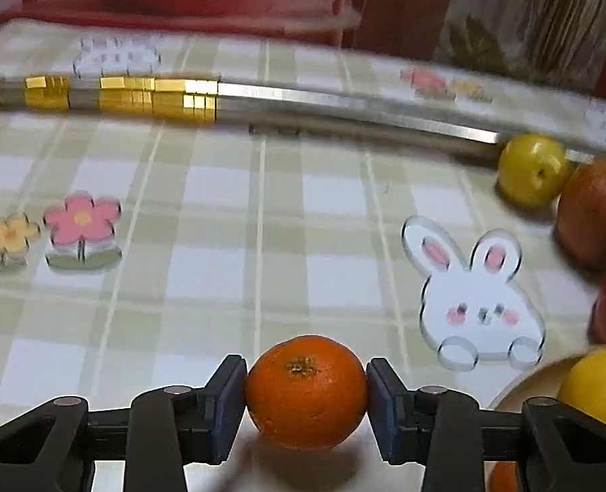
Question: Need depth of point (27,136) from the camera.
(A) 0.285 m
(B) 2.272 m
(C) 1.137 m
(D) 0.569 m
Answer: A

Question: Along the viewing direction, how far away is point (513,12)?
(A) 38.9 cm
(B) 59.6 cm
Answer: B

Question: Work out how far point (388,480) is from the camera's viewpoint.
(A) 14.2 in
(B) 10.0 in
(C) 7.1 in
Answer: C

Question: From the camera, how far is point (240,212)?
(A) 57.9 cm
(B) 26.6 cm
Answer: B

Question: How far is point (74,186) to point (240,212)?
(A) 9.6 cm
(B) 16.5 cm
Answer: A

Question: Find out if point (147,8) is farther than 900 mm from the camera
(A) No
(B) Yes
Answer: A

